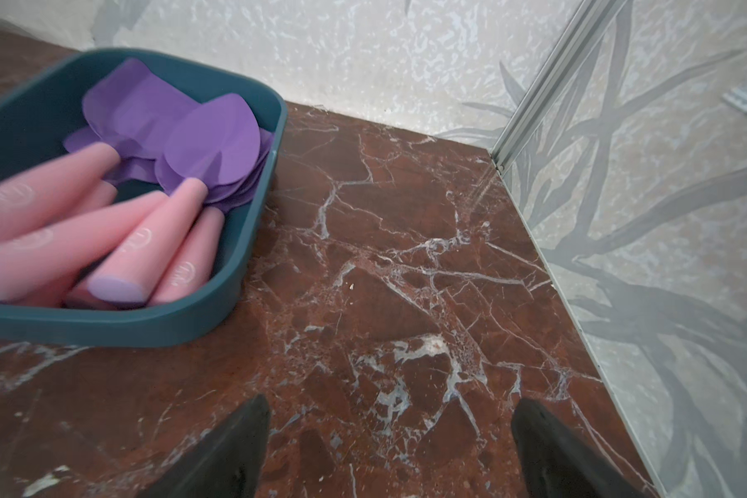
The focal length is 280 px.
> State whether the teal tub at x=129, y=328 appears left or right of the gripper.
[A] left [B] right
[A] left
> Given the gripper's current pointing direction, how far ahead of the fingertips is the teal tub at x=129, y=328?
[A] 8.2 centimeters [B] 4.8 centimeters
[B] 4.8 centimeters
